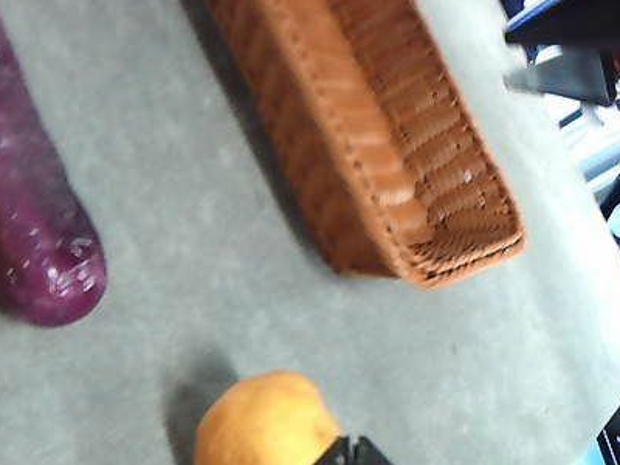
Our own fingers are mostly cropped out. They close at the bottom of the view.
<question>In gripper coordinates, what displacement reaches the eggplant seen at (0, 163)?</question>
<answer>left by 117 mm, then up by 38 mm, then forward by 125 mm</answer>
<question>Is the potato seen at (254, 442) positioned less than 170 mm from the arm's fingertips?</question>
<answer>yes</answer>
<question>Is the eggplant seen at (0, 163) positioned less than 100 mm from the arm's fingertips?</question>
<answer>no</answer>
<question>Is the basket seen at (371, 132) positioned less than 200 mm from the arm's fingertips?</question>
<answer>no</answer>
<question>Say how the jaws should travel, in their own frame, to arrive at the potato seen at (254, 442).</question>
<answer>left by 35 mm, then down by 61 mm, then forward by 110 mm</answer>
